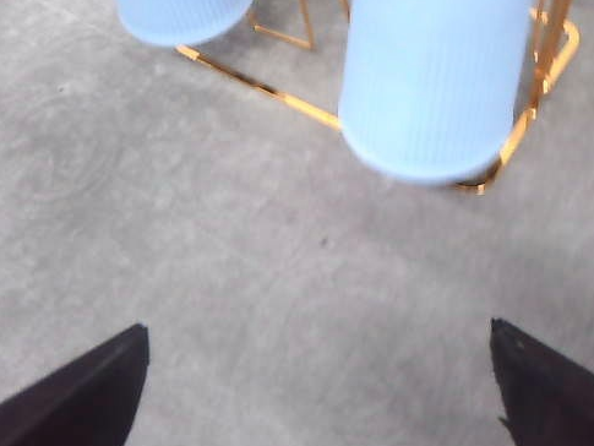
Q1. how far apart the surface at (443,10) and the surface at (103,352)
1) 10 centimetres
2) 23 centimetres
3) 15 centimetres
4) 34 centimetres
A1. 3) 15 centimetres

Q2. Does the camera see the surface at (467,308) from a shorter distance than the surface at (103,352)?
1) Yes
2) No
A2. 2) No

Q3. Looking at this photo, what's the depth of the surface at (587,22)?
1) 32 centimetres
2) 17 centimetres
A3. 1) 32 centimetres

